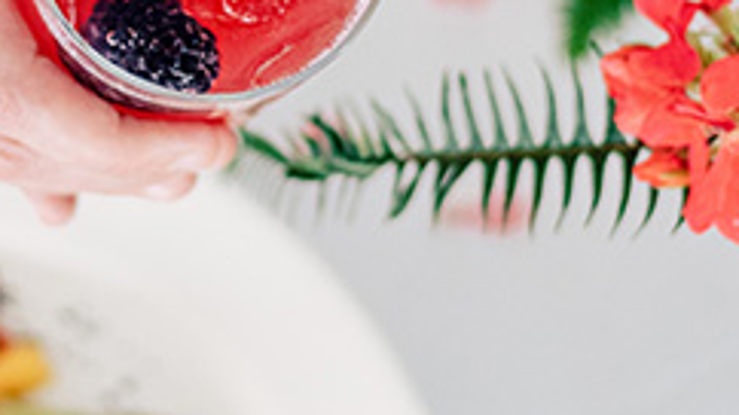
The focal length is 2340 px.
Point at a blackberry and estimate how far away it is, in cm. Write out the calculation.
Pixel: (154, 38)
Edges: (96, 7), (218, 74)
Apparent size = √((218 - 96)² + (74 - 7)²) = 139 px
Real size ≈ 2.8 cm
Distance from the camera = focal length × real size / apparent size = 2340 × 2.8 / 139 = 47.1 cm
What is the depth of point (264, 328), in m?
0.65
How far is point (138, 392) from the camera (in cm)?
67.0
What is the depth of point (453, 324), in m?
0.68
